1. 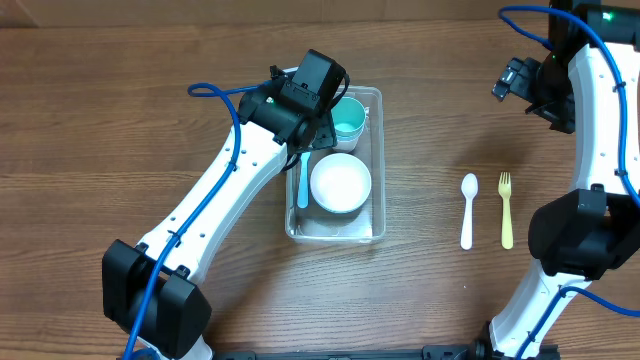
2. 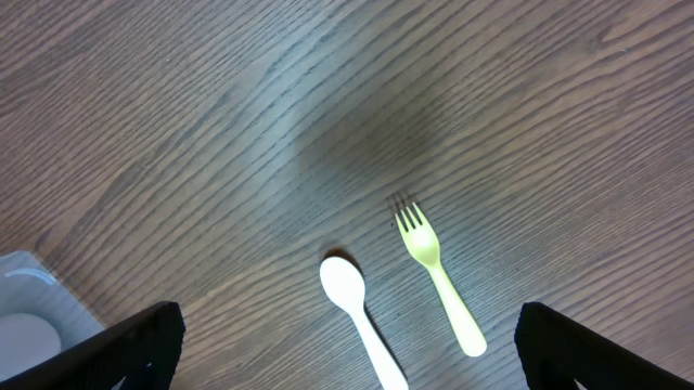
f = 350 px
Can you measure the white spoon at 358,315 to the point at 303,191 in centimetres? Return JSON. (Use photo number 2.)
{"result_cm": 11.8}
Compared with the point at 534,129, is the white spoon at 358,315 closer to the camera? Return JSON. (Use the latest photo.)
{"result": false}
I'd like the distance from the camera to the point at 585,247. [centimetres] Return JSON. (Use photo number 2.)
{"result_cm": 29.0}
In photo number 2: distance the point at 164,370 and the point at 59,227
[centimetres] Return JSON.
{"result_cm": 27.4}
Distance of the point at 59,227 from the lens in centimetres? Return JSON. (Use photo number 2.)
{"result_cm": 28.6}
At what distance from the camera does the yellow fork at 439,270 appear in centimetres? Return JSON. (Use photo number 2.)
{"result_cm": 28.9}
